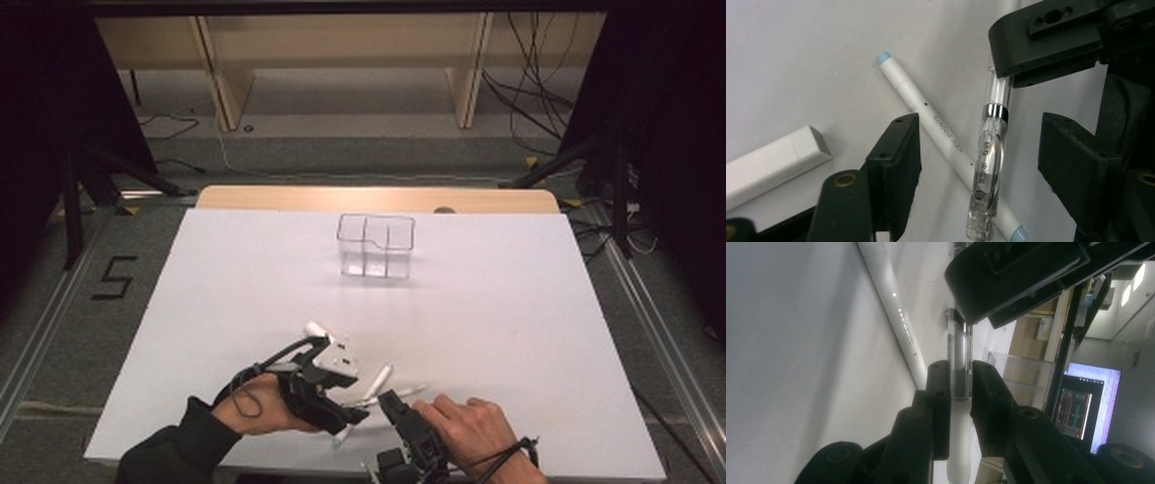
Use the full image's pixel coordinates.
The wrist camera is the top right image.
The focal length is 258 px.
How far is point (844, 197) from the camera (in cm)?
6.1
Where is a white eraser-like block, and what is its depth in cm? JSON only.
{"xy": [762, 164], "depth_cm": 13.7}
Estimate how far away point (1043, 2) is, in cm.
9.6
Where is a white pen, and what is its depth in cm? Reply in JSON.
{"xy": [945, 143], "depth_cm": 15.6}
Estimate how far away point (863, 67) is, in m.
0.182
